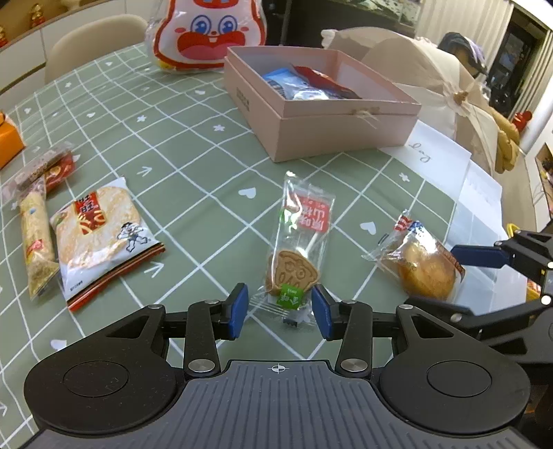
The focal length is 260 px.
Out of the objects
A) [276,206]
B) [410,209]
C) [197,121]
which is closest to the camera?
[276,206]

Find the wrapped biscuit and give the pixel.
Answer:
[294,248]

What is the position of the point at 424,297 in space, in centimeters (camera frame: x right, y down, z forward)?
(11.1, 5.2, 16.6)

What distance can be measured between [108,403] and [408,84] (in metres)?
0.667

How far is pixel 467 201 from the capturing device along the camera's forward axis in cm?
26.7

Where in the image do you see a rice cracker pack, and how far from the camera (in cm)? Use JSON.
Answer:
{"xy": [100, 234], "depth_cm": 15.9}

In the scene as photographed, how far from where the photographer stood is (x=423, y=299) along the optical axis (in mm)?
148

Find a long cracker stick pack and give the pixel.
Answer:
(34, 241)

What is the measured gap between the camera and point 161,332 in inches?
3.10

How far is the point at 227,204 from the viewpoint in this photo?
211 millimetres

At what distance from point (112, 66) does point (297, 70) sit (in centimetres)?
38.6

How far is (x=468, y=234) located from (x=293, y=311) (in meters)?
0.220

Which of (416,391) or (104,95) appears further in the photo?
(104,95)

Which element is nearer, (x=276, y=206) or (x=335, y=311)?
(x=335, y=311)

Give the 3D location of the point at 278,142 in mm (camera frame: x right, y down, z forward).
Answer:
(1, -79, 230)

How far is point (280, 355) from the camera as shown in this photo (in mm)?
147

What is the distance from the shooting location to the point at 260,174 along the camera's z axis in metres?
0.236

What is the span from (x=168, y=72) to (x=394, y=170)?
404mm

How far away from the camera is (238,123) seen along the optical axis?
28.6 centimetres

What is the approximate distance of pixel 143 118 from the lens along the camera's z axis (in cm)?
27.9
